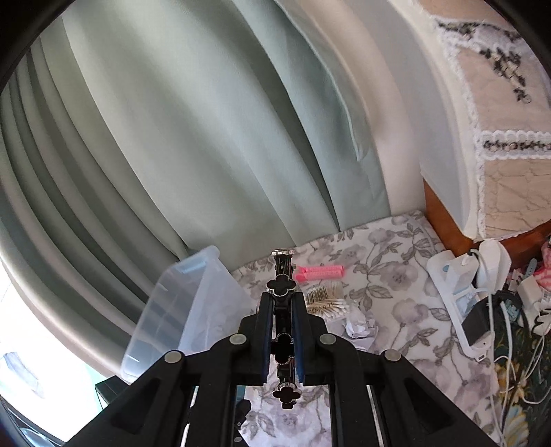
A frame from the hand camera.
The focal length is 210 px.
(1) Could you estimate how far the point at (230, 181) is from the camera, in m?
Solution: 0.425
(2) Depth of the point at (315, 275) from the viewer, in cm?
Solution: 43.8
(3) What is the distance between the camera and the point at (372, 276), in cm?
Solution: 36.7
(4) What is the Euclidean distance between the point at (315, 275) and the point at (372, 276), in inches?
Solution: 4.8
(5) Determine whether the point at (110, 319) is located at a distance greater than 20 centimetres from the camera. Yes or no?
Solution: yes
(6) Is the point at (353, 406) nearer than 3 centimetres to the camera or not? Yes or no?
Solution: no
